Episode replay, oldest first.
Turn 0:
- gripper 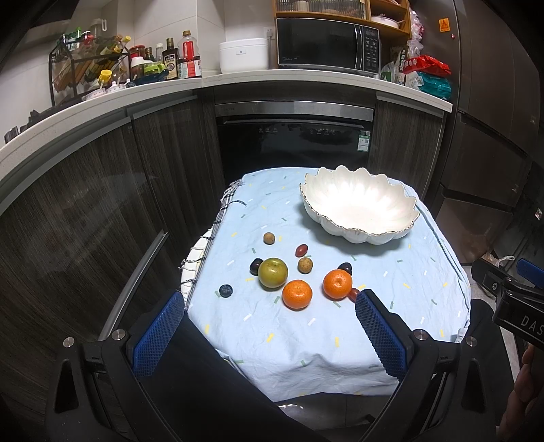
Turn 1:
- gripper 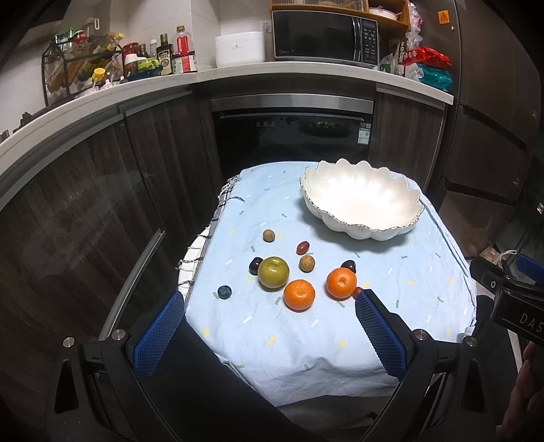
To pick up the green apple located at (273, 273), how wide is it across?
1.8 inches
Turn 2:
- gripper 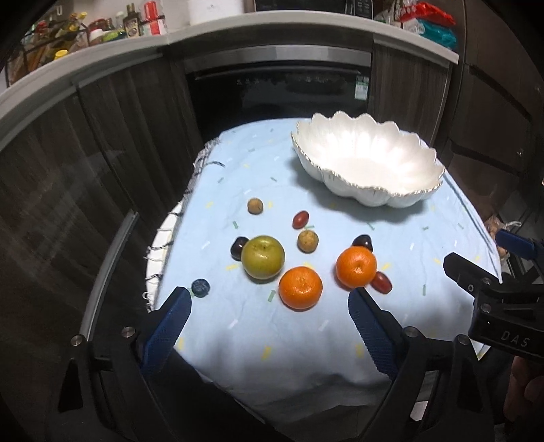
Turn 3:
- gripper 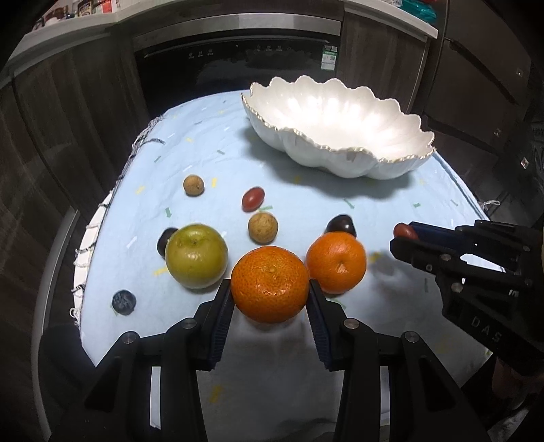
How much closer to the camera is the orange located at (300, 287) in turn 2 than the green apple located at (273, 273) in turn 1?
4.0 inches
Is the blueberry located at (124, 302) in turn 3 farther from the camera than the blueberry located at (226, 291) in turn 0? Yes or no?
No
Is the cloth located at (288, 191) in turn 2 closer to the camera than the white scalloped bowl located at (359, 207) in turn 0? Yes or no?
Yes
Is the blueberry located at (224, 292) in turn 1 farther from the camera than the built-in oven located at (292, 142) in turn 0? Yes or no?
No
